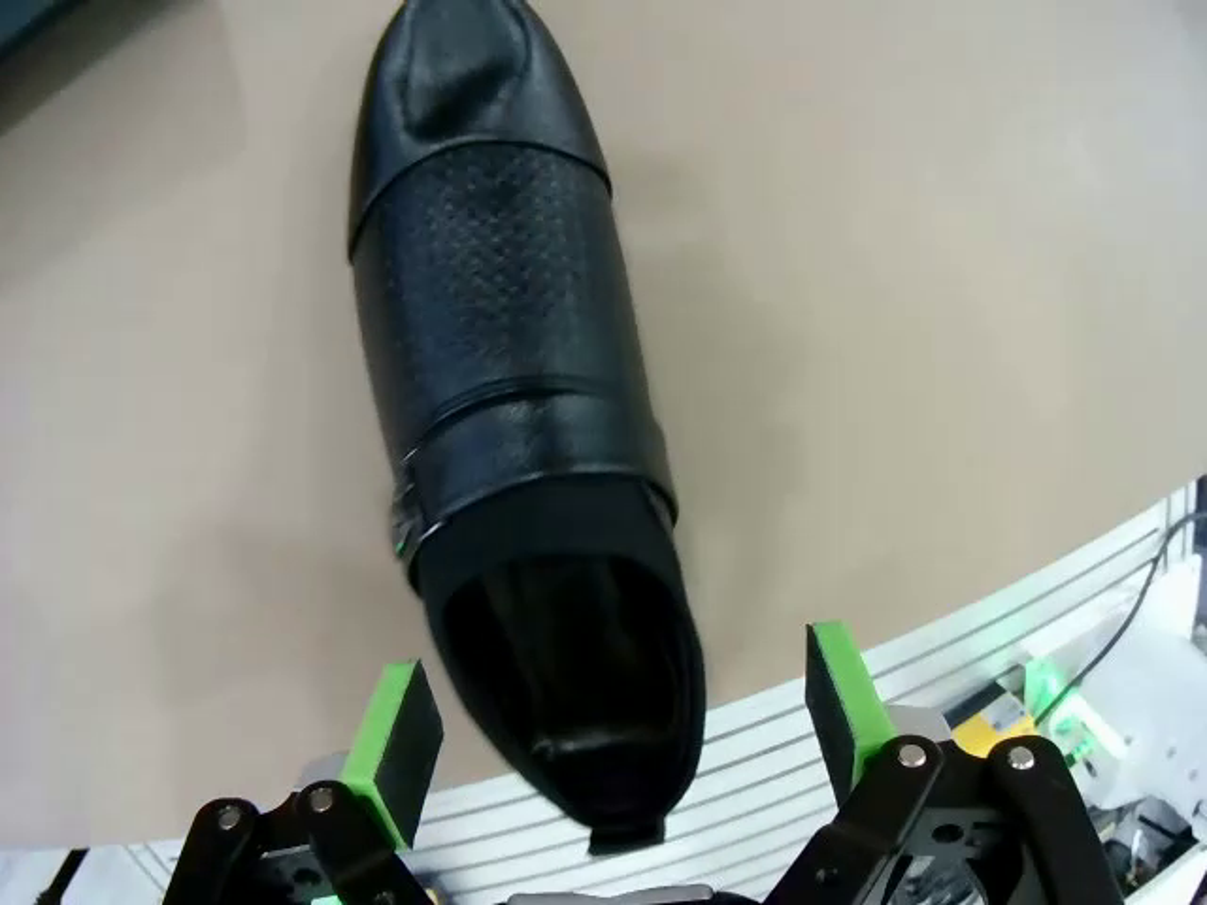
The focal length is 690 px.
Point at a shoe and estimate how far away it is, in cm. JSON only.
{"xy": [508, 415], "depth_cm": 16.0}
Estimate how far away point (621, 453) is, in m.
0.165
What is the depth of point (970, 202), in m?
0.238
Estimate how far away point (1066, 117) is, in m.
0.231
